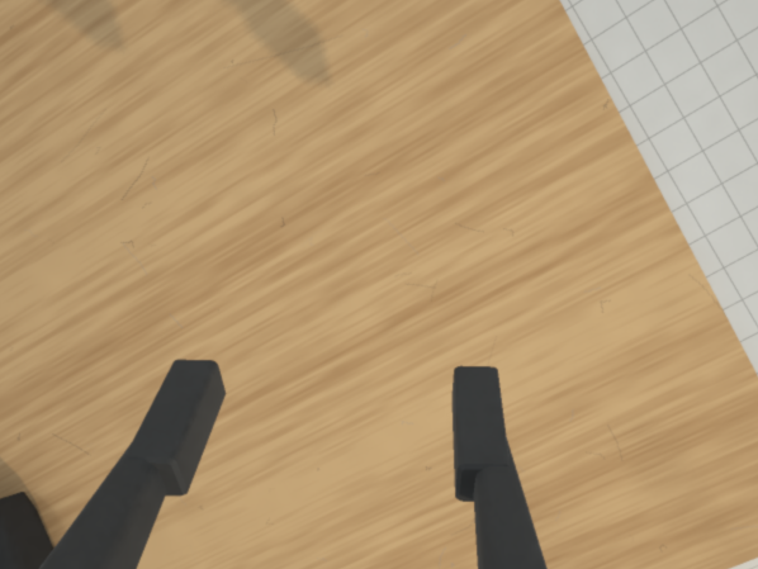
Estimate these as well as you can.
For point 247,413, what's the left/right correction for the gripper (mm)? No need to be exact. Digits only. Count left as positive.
34
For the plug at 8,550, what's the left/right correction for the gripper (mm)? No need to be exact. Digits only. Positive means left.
97
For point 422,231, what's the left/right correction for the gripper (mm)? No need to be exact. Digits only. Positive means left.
-12
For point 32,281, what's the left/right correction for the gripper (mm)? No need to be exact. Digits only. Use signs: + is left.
93
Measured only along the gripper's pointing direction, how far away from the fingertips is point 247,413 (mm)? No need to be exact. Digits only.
38
